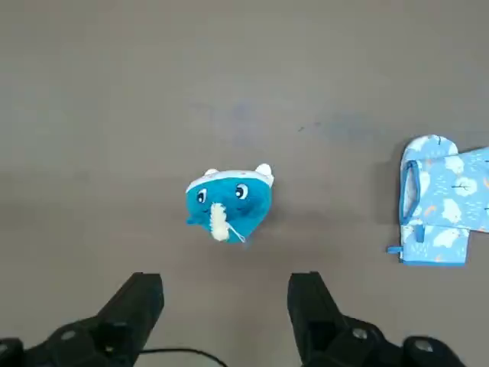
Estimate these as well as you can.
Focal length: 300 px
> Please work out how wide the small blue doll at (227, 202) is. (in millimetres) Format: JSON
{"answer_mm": 133}
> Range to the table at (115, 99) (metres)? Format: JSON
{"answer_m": 0.60}
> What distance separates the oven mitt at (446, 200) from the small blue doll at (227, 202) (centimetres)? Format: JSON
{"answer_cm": 43}
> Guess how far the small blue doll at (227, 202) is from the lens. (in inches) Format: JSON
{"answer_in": 17}
